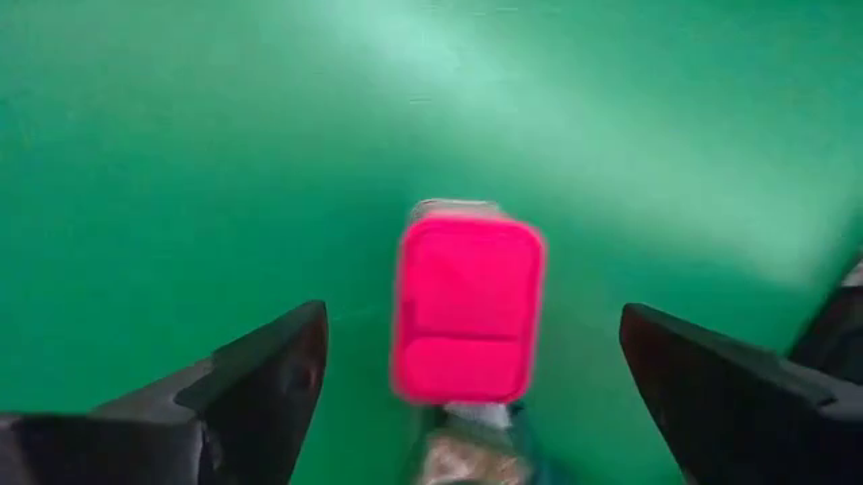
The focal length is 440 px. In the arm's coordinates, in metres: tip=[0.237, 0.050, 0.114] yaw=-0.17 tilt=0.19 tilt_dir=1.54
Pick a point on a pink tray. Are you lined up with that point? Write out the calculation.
Pink tray: at (472, 263)
Where the gripper would land: (467, 279)
Error right in the picture: about 0.002 m
Error up in the picture: about 0.005 m
Picture right, in the arm's axes = (cos(yaw), sin(yaw)) = (cos(-0.17), sin(-0.17)) = (0.986, -0.169)
Picture up, in the arm's axes = (-sin(yaw), cos(yaw)) = (0.169, 0.986)
Move = error right * picture right + error up * picture up = 0.002 * (0.986, -0.169) + 0.005 * (0.169, 0.986) = (0.003, 0.005) m
Target = tip + move = (0.237, 0.050) + (0.003, 0.005) = (0.240, 0.055) m
Length of the move = sqrt(0.003^2 + 0.005^2) = 0.006 m
Lined up (within 0.02 m)? 0.006 < 0.02, so yes
